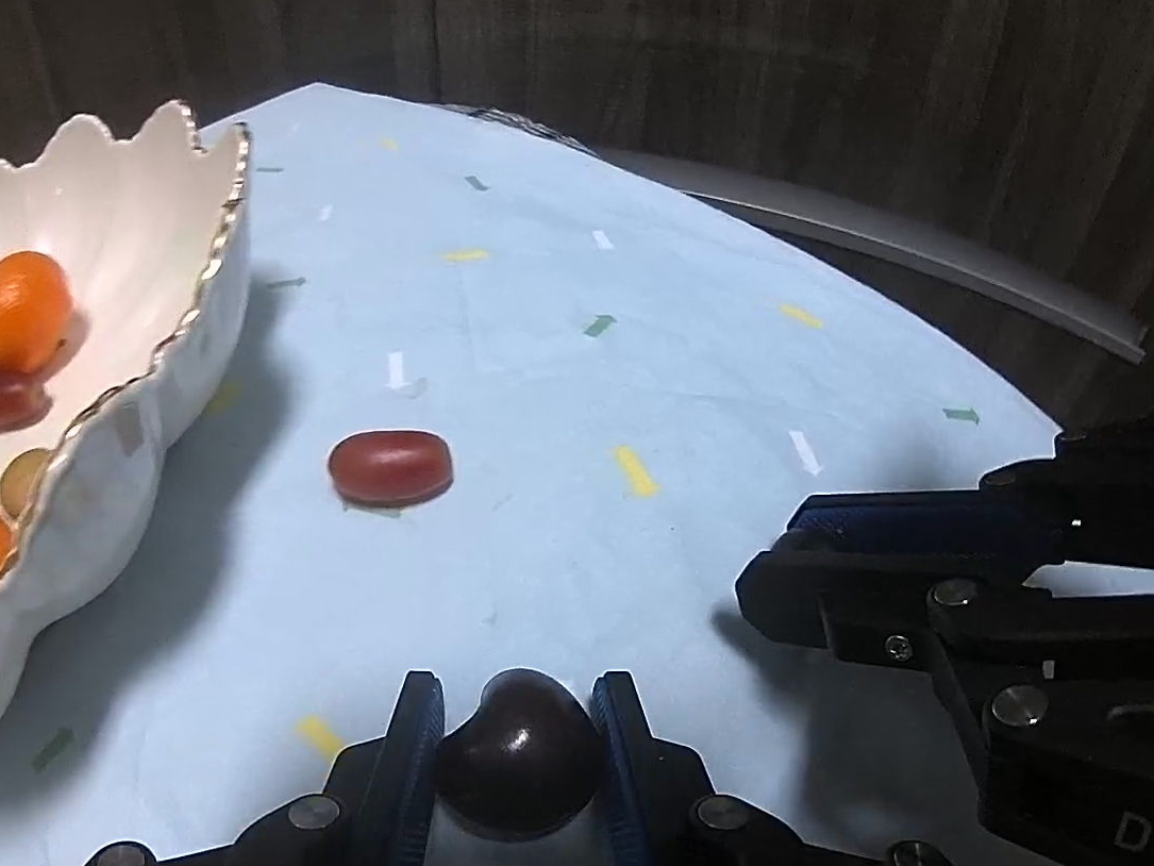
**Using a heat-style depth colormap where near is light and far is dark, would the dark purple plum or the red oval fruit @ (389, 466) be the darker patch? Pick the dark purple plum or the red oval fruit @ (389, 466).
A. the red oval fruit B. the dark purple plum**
A.

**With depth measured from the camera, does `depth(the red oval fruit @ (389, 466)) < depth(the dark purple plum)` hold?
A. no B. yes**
A.

